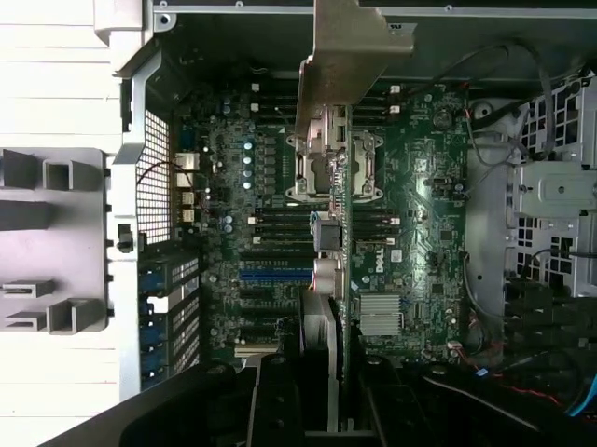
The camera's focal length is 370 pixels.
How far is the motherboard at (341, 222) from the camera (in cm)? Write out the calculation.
Actual size ≈ 30.4 cm
Endpoints: (179, 225), (465, 221)
Size in pixels = √((465 − 179)² + (225 − 221)²) = 286 px
Distance from the camera = focal length × actual size ÷ size in pixels = 370 × 30.4 ÷ 286 = 39.3 cm
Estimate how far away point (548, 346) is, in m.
0.33
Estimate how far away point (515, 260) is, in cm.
40.7
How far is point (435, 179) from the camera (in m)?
0.38
